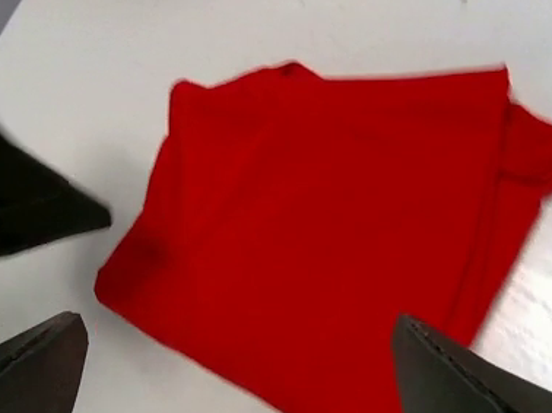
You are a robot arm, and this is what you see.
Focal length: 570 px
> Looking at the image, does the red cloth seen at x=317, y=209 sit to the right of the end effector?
yes
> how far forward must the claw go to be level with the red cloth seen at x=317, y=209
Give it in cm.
It's 17.4 cm.
